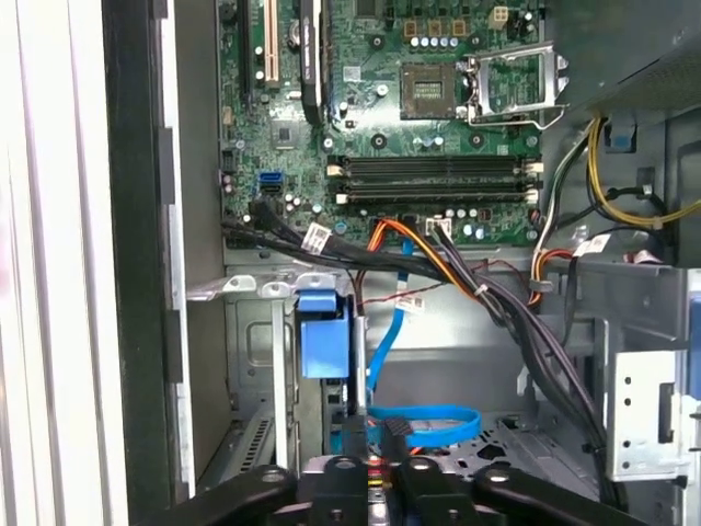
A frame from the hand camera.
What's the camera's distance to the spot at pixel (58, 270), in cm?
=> About 35 cm.
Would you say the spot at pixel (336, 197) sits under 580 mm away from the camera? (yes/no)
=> yes
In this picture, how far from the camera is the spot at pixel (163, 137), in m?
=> The depth is 0.18 m.
